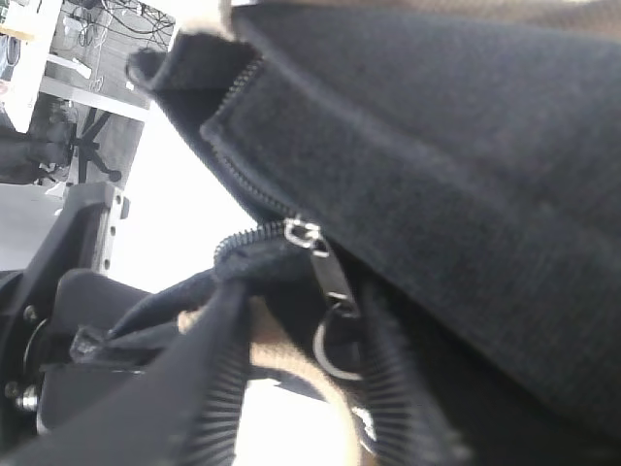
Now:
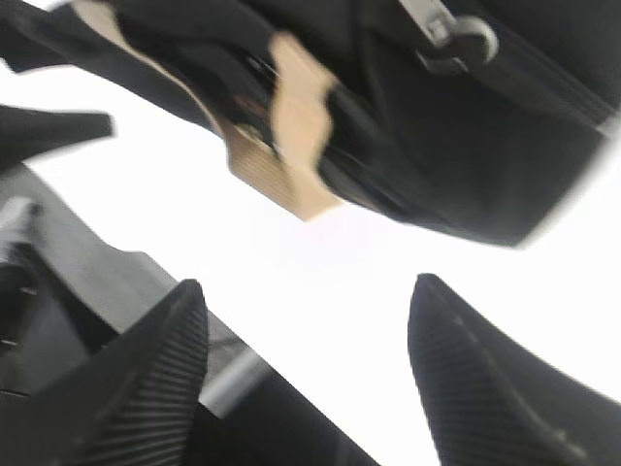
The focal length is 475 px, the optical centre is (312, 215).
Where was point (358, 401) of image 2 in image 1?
out of view
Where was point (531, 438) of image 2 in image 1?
on the gripper
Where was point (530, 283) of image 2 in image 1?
out of view
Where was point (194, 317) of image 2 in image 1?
on the gripper
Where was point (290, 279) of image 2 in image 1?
out of view
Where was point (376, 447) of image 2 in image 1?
out of view
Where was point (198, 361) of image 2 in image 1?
on the gripper
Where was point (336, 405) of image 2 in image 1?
out of view
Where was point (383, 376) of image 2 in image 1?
out of view
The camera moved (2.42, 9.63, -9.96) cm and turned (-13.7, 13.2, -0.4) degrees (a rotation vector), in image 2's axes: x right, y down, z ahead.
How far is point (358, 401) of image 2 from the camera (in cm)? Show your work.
In image 1: out of view, so can't triangulate
Estimated depth: about 35.0 cm
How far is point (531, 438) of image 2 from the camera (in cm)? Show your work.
In image 1: it moves with the camera, so can't triangulate
Estimated depth: about 6.1 cm
